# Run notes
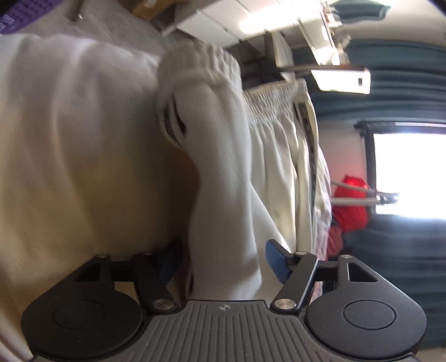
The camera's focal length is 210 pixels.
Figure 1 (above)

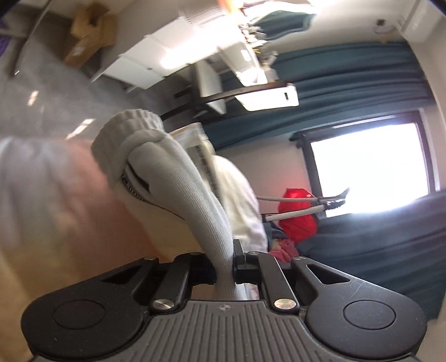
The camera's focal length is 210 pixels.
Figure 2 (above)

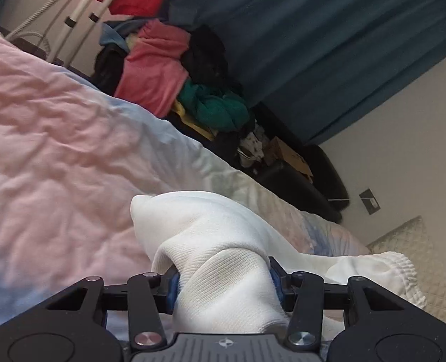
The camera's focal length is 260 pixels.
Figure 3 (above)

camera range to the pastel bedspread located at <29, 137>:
28 cm.
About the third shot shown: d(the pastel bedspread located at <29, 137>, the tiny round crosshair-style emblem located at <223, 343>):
36 cm.
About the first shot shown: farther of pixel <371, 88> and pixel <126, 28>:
Pixel <371, 88>.
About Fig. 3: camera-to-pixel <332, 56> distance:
146 cm.
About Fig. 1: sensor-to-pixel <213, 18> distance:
73 cm.
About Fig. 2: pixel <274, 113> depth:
170 cm.
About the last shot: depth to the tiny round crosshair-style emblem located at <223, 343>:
6 cm.
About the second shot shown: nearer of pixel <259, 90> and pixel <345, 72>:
Pixel <259, 90>.
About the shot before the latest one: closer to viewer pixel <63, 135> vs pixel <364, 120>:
Pixel <63, 135>.
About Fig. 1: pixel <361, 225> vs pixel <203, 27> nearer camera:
Pixel <203, 27>.
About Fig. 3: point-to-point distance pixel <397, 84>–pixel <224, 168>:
179 cm.
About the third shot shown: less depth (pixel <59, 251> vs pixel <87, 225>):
Pixel <59, 251>.
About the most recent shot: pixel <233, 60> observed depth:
145 cm.
